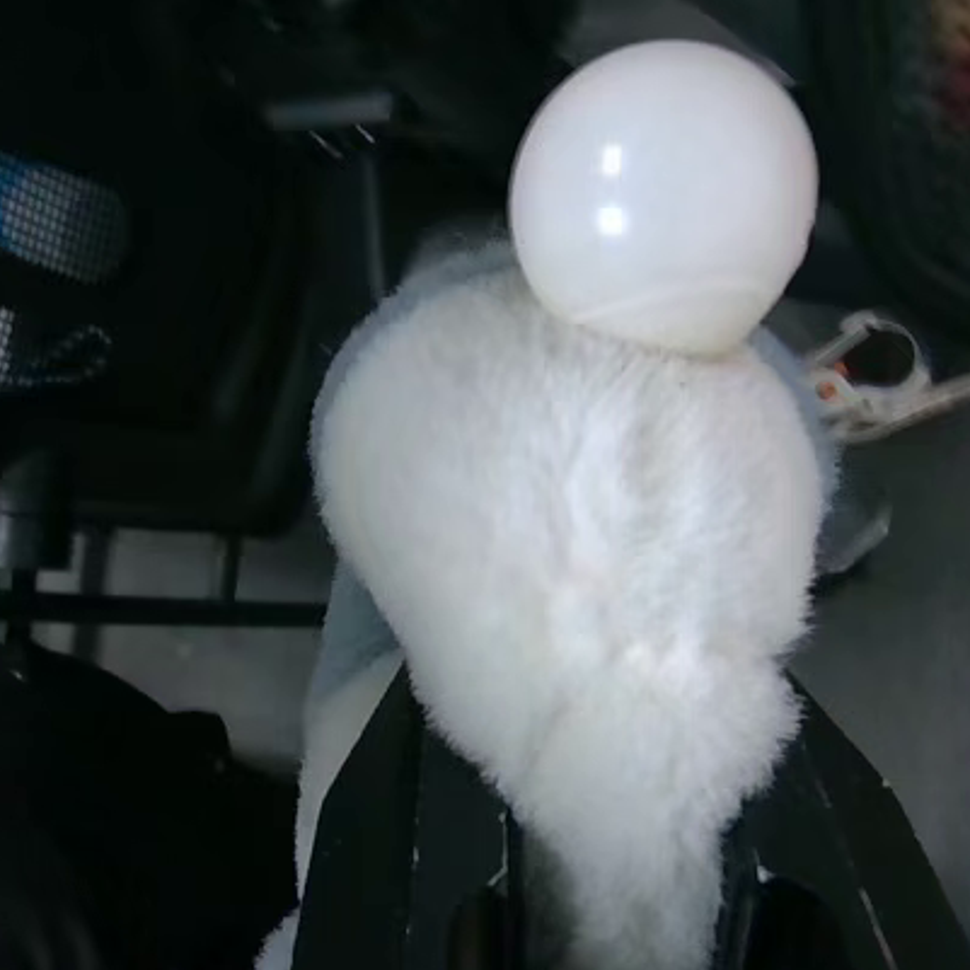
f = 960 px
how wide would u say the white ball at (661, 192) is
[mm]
23

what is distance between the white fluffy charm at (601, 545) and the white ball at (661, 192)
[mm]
24

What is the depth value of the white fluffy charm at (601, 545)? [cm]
6.5

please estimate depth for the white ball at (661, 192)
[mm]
65

